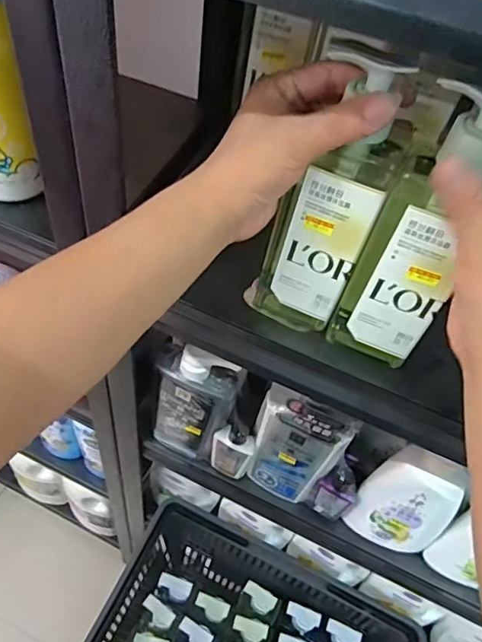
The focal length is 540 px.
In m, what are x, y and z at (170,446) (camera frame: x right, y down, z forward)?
(-0.102, 0.180, 0.757)

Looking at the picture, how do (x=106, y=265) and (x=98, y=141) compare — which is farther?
(x=98, y=141)

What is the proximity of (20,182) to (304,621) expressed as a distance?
79.7 cm

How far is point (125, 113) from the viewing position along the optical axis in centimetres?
61.9

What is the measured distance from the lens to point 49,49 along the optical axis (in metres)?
0.341

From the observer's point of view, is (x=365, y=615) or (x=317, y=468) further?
(x=365, y=615)

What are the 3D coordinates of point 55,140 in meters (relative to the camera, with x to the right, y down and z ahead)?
(-0.137, -0.132, 0.396)

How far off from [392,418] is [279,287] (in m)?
0.150

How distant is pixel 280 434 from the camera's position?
0.639 m

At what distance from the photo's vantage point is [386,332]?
0.443 m

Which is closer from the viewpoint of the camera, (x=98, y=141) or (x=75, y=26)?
(x=75, y=26)

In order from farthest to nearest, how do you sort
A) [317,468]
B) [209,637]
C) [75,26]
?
[209,637], [317,468], [75,26]

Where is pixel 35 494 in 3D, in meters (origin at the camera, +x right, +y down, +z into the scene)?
(-0.551, 0.468, 1.377)

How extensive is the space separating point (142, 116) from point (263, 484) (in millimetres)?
490

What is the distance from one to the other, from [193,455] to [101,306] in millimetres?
460

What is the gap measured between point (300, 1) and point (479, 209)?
0.494 feet

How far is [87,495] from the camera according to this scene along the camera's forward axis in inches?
47.67

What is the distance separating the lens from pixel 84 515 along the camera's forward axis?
1341mm

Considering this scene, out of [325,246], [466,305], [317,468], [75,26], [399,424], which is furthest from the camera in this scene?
[317,468]

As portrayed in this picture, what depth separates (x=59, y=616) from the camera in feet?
5.136

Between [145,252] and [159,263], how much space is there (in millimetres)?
12

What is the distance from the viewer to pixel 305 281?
450mm

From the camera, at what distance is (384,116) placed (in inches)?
12.99
